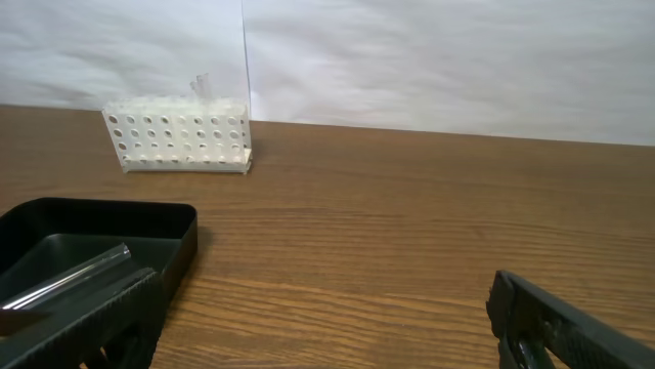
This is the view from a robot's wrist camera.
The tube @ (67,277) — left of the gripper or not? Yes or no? yes
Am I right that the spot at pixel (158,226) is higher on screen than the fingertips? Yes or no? yes
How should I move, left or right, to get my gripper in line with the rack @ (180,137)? left
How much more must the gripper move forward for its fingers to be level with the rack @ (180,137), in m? ~0.358 metres
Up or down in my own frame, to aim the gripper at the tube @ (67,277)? down
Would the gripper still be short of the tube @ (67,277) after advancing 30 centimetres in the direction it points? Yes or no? no
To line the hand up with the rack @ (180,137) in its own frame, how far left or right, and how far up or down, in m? left 0.206 metres, then down 0.083 metres
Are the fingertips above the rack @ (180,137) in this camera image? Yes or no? no
